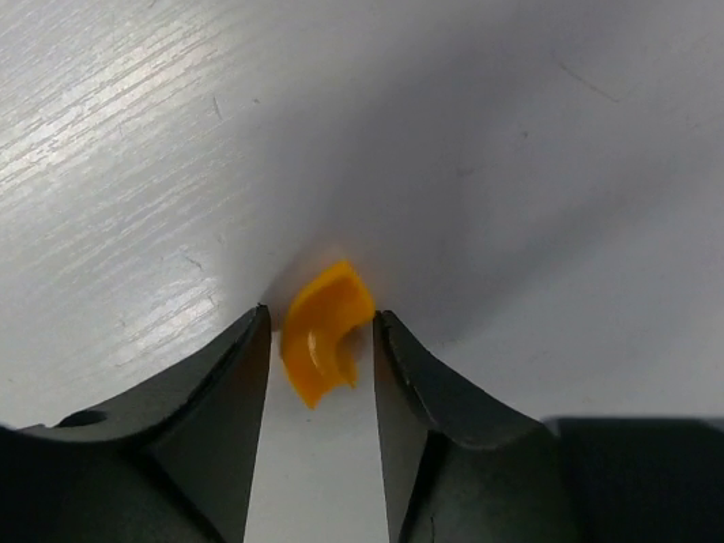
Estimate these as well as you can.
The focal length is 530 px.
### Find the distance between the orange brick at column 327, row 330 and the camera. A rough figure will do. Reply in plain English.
Looking through the camera, the orange brick at column 327, row 330 is about 15 cm away.

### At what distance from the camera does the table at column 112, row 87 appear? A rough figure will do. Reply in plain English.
The table at column 112, row 87 has a depth from the camera of 12 cm.

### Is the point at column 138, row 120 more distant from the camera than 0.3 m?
no

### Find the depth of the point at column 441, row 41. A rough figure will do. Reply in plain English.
The point at column 441, row 41 is at a depth of 12 cm.

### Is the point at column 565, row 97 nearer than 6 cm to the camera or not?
no

